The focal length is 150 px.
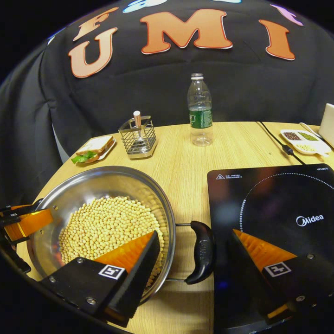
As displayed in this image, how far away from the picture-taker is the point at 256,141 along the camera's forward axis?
400 millimetres

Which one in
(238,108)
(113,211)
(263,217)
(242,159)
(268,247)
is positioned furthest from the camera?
(238,108)

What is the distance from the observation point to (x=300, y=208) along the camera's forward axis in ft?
0.436

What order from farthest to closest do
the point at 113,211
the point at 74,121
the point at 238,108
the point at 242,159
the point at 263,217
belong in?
the point at 74,121 > the point at 238,108 > the point at 242,159 > the point at 113,211 > the point at 263,217

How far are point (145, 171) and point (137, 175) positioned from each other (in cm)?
15.2

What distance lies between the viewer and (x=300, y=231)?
108 mm

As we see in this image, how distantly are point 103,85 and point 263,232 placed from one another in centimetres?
78.6

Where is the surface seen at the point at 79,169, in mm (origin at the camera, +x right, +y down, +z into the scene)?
(-332, 6, 489)

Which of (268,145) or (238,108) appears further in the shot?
(238,108)

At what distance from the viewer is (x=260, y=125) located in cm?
49.5

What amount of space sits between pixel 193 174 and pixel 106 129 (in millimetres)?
593

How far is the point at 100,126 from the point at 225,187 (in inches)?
28.37

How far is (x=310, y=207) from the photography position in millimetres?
127

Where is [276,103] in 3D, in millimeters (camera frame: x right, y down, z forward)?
(485, -343, 486)

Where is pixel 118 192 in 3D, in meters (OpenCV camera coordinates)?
(-0.096, 0.055, 0.275)

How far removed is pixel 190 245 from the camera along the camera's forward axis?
181mm

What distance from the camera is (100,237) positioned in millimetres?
204

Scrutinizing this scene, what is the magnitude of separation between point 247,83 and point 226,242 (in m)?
0.658

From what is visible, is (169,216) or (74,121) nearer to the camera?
(169,216)

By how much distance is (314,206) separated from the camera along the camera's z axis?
4.87 inches

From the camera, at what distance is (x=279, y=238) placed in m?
0.114

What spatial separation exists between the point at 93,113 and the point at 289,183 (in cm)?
83.1
